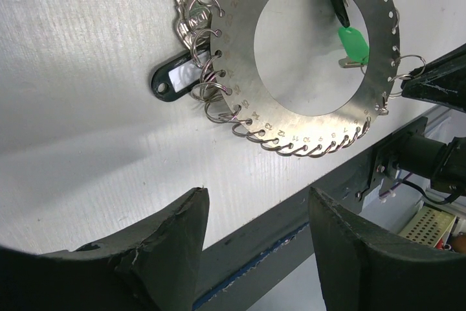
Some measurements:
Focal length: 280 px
If a wiper moved rightward across the whole photo, which would it pass later, the green tag at (353, 44) or the black tag at (172, 77)? Return JSON. -> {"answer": "the green tag"}
If the gripper moved sideways into the black tag at (172, 77), which side of the gripper, left or right, would trail behind the contact, as the camera sees it? Return JSON. -> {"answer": "right"}
If a tool sits on the left side of the green tag at (353, 44) in the camera's view and pushes it sideways, will the green tag at (353, 44) move away from the gripper? Return JSON. -> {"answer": "yes"}
